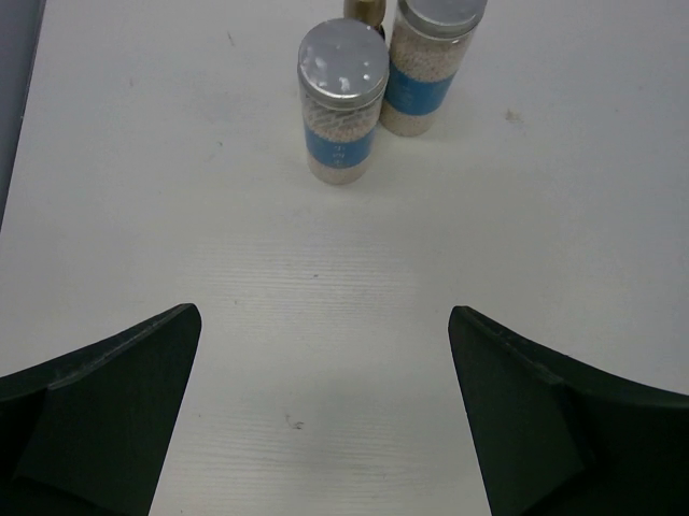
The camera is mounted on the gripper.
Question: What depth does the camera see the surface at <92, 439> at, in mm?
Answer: about 86 mm

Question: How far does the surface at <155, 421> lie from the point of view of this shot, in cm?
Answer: about 11.5 cm

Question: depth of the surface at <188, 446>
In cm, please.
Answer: about 34.6 cm

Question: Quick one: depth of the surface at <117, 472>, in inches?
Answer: about 3.8 in

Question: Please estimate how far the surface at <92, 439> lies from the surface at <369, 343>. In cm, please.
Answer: about 29.3 cm

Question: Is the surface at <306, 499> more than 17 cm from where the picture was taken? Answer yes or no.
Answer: yes

